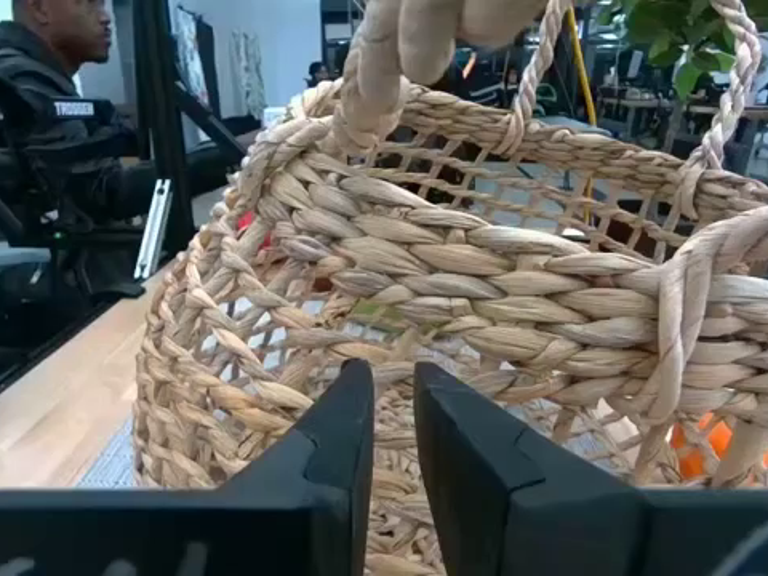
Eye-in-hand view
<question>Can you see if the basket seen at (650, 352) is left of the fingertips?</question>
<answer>no</answer>
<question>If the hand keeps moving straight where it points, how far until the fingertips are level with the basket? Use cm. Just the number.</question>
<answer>2.0</answer>
